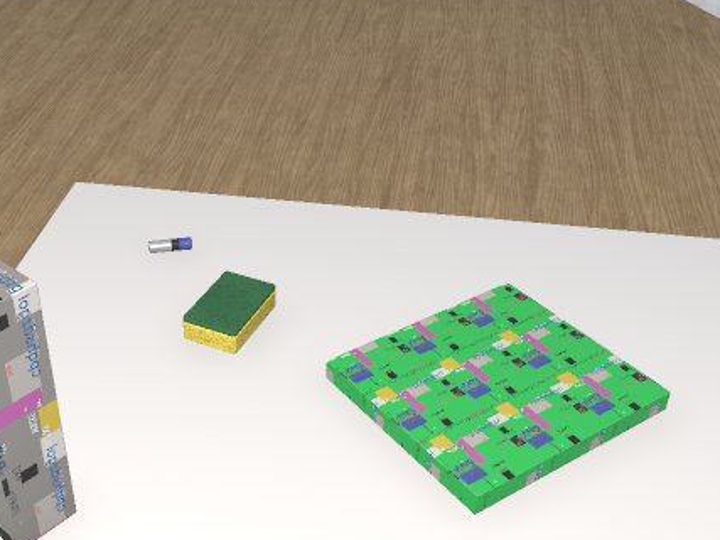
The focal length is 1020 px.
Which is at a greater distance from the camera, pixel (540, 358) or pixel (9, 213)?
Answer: Pixel (9, 213) is more distant.
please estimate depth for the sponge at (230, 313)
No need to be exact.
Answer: I'd say 103cm.
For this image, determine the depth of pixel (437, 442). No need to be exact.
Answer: Estimated at 90cm.
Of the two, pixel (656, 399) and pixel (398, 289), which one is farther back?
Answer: Pixel (398, 289), by depth.
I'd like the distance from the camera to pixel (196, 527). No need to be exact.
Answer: The camera is 83cm from pixel (196, 527).
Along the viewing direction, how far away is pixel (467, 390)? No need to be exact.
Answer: The camera is 96cm from pixel (467, 390).
